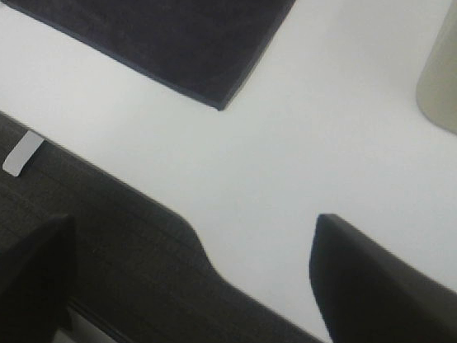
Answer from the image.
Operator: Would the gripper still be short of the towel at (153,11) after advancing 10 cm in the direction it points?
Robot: yes
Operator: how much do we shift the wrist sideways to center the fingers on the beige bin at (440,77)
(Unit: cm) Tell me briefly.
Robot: Best guess: 19.6 cm to the right.
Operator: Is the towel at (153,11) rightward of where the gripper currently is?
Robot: no
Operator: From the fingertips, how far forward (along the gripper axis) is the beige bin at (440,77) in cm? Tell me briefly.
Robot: Roughly 21.2 cm.
